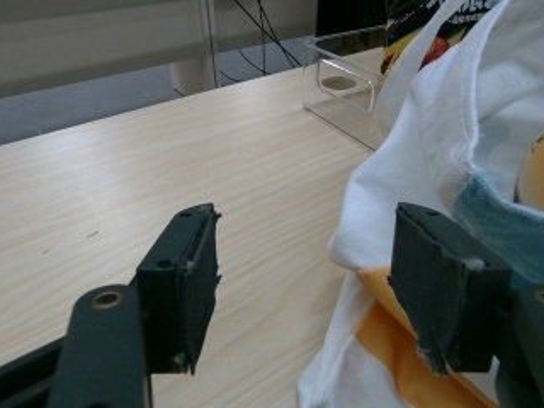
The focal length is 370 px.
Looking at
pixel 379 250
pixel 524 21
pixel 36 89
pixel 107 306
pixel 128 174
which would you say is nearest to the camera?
pixel 107 306

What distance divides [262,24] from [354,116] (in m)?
1.384

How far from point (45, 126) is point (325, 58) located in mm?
1784

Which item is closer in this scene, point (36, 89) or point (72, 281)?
point (72, 281)

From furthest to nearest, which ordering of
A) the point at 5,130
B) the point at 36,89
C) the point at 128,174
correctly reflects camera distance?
1. the point at 5,130
2. the point at 36,89
3. the point at 128,174

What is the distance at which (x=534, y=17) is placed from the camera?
0.223 m

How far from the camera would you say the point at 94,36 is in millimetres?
1308

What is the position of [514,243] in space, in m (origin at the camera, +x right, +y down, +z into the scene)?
(0.064, 0.011, 0.096)

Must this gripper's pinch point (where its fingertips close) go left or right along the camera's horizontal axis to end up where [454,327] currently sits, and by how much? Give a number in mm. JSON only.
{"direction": "right", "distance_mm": 24}

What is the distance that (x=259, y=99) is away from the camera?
0.472m

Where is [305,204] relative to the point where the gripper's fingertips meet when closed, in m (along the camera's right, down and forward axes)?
(0.017, -0.007, 0.192)

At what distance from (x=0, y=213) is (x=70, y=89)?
2115mm

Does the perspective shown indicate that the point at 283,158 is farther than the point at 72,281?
Yes

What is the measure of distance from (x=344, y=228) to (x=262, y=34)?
1682 mm

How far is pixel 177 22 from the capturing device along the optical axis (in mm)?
1445

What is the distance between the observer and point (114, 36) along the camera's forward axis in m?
1.345

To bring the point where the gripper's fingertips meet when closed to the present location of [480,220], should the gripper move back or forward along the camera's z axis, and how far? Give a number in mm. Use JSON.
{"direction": "back", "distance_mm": 23}

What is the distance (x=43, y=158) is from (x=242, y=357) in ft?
0.974

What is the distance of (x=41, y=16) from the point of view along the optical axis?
1.195 meters

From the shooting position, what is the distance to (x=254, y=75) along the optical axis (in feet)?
6.885

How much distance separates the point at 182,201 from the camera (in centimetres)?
31.2

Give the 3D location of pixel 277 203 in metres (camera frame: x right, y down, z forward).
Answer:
(0.005, -0.001, 0.308)

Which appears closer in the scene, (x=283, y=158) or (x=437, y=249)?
(x=437, y=249)

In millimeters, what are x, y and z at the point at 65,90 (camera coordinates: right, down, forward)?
(-1159, -635, 2079)

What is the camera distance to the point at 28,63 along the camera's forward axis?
1241 millimetres

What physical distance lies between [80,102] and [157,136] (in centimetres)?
185.4

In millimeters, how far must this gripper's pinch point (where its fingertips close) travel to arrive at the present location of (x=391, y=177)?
74
